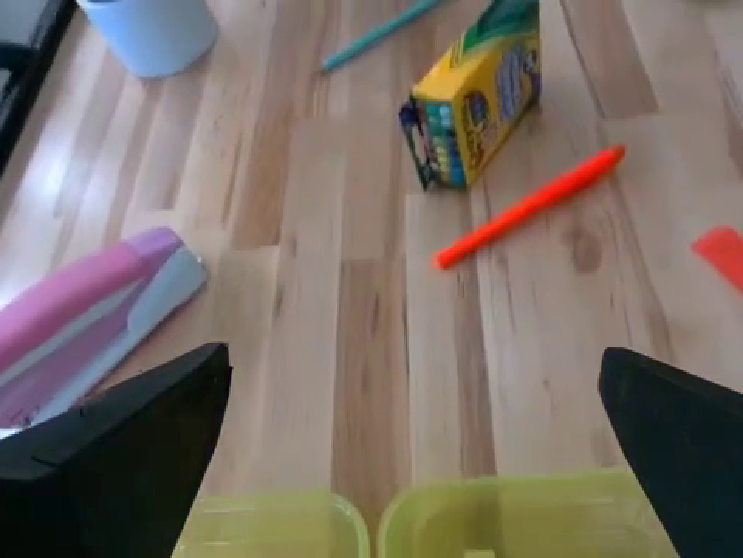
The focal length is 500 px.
measured fingertip distance to the pink stapler @ column 17, row 371	27.9 centimetres
the red-orange marker @ column 582, row 177 left/right of gripper	right
tool tip to the teal pencil @ column 386, row 25 along axis	40.0 centimetres
gripper aim correction toward the teal pencil @ column 386, row 25	0.7 centimetres to the left, then 11.9 centimetres up
the crayon box @ column 468, row 101 side-to-side offset from the fingertips	4.1 centimetres to the right
gap fingertips the red eraser @ column 729, row 253	26.7 centimetres
gripper advance needed to reach the crayon box @ column 468, row 101	22.2 centimetres
the red-orange marker @ column 582, row 177 distance along gripper axis	23.0 centimetres
